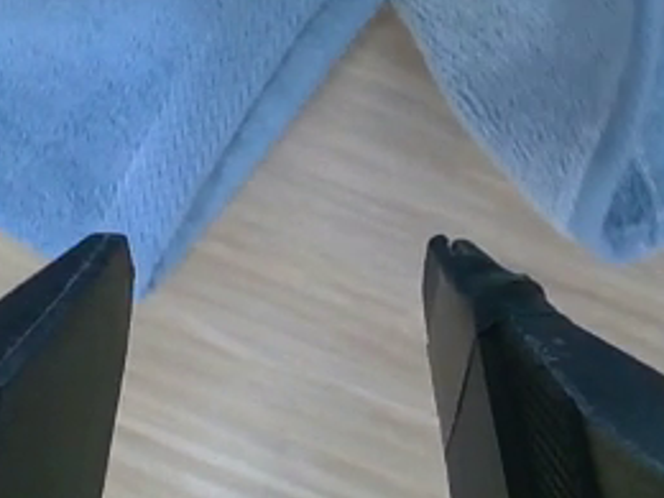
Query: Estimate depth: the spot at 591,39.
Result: 15.9 centimeters
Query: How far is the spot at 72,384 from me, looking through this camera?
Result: 11.1 centimeters
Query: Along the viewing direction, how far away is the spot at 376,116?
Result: 19.8 centimeters
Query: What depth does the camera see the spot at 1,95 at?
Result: 19.8 centimeters
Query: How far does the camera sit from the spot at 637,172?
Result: 17.9 centimeters
